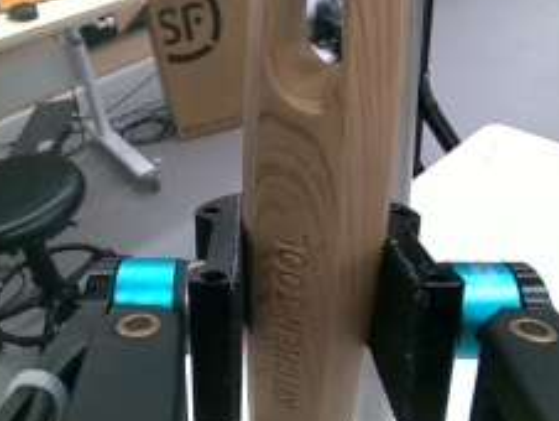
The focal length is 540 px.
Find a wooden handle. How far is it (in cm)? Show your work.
Location: (325, 107)
Edge pixels: (242, 204), (386, 209)
Apparent size = sqrt((386 - 242)^2 + (209 - 204)^2) = 144 px
Actual size: about 2.4 cm
Distance from the camera = focal length * actual size / apparent size = 540 * 2.4 / 144 = 9.0 cm
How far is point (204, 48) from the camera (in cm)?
184.5
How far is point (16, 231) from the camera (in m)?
1.03
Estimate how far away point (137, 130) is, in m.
2.15
